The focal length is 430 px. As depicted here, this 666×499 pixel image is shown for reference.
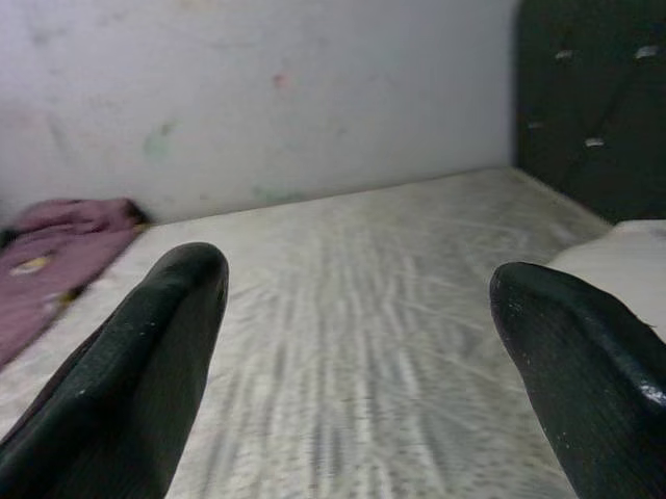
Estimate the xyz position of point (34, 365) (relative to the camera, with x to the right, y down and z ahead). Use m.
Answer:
(-0.580, 0.226, 0.810)

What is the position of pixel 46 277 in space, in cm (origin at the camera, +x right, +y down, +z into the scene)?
(-76.8, 7.7, 111.4)

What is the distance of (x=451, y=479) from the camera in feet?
1.533

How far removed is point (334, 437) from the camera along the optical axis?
0.541 meters

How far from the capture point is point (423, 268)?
0.876 metres

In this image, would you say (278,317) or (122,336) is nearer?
(122,336)

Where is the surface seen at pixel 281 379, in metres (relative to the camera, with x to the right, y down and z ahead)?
(-0.085, 0.204, 0.651)

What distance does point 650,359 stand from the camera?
6.1 centimetres

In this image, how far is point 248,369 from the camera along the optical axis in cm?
68.4

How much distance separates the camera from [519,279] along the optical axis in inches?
3.57

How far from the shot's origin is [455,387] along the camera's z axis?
0.583m

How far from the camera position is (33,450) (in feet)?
0.171

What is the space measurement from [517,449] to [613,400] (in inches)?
19.87

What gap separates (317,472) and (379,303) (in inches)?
13.84

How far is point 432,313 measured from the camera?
74.0 cm

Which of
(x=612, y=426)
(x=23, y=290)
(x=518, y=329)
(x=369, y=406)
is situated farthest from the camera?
(x=23, y=290)

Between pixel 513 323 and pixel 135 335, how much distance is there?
0.075m

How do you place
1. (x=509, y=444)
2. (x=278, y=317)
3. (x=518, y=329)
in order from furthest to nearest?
(x=278, y=317), (x=509, y=444), (x=518, y=329)

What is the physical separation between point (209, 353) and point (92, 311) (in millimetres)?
1023

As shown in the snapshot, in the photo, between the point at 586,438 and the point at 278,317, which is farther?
the point at 278,317

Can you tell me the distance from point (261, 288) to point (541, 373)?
0.857 metres

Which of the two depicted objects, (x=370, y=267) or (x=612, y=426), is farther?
(x=370, y=267)
